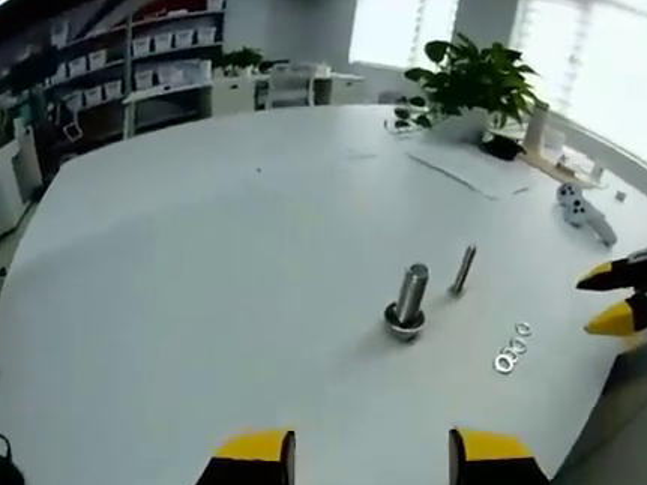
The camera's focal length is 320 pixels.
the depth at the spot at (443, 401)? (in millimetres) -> The camera is 208 millimetres from the spot at (443, 401).
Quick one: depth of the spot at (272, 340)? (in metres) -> It's roughly 0.258 metres from the lens.
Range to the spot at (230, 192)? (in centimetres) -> I'd estimate 48.9 centimetres.
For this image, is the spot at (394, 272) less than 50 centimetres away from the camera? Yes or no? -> yes
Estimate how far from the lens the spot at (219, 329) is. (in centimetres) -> Depth: 26.5 centimetres.
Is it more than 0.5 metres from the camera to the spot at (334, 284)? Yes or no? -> no
